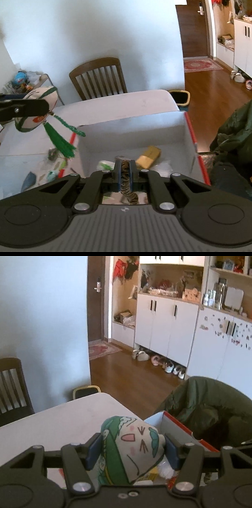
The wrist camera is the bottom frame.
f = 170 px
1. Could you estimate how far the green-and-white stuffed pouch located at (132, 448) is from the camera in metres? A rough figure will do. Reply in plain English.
Along the camera's viewing axis, the green-and-white stuffed pouch located at (132, 448) is 0.12 m out.
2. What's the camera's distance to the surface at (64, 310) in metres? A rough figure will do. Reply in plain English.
The distance between the lens and the surface at (64, 310) is 1.09 m.
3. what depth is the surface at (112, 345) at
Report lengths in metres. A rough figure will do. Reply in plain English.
Seen from the camera, the surface at (112, 345) lies at a depth of 3.07 m.
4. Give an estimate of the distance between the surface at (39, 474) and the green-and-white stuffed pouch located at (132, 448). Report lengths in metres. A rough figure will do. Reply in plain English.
From the surface at (39, 474) to the green-and-white stuffed pouch located at (132, 448) it is 0.08 m.
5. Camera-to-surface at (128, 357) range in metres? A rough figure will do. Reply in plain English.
The surface at (128, 357) is at a depth of 2.72 m.
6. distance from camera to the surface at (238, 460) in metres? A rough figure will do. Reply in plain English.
Measured from the camera, the surface at (238, 460) is 0.07 m away.
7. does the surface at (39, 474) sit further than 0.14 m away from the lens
no
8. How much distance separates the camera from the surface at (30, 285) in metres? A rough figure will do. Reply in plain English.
From the viewpoint of this photo, the surface at (30, 285) is 0.85 m away.
